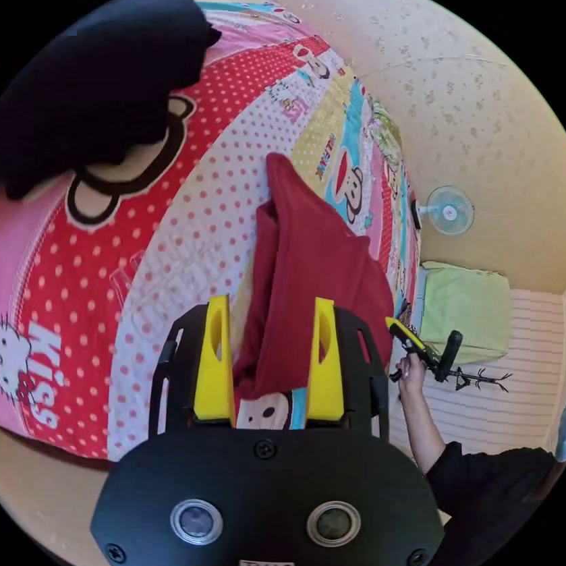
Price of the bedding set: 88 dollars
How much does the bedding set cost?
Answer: The bedding set costs 88 dollars.
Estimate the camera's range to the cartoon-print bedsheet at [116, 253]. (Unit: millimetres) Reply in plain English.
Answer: That's 152 mm.
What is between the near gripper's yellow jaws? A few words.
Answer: A dark red folded cloth
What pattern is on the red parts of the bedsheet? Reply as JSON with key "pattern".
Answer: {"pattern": "polka dots"}
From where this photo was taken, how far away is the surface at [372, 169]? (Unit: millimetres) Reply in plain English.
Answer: Around 696 mm.
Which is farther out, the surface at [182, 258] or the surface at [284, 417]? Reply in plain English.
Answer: The surface at [284, 417] is the farther one.
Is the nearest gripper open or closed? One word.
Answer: Open
